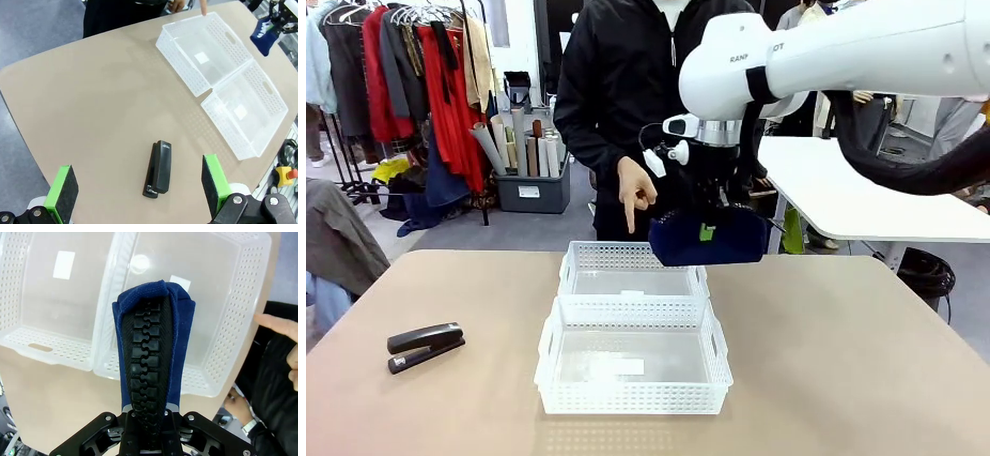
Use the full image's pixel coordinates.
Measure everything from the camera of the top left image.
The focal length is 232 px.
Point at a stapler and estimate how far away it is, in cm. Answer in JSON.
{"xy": [158, 168], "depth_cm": 43.4}
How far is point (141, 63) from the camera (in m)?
0.61
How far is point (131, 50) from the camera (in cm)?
61.8
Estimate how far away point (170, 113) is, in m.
0.56
